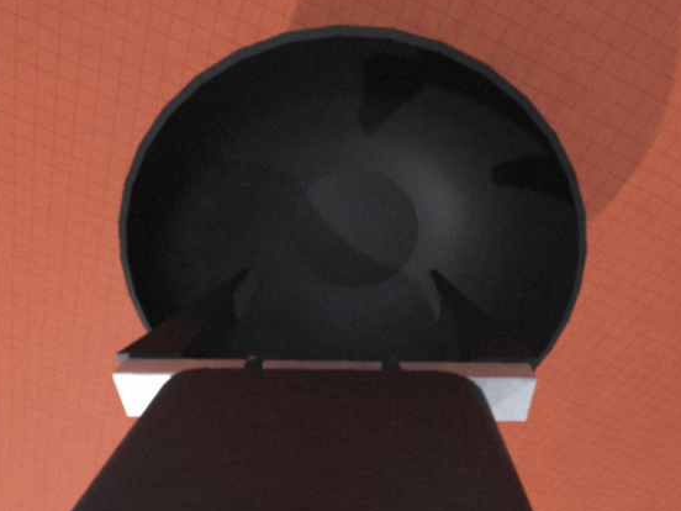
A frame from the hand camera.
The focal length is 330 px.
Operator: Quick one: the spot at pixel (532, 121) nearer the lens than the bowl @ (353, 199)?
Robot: Yes
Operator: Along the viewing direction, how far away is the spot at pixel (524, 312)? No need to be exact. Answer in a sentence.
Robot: The range from the camera to the spot at pixel (524, 312) is 163 mm.
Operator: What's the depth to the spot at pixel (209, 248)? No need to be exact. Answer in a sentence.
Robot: The distance between the camera and the spot at pixel (209, 248) comes out to 187 mm.
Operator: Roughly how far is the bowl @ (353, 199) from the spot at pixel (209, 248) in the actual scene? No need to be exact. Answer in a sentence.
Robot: Measured point to point, the bowl @ (353, 199) and the spot at pixel (209, 248) are 87 mm apart.
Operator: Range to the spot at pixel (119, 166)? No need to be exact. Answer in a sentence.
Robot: From where the picture was taken, the spot at pixel (119, 166) is about 205 mm away.
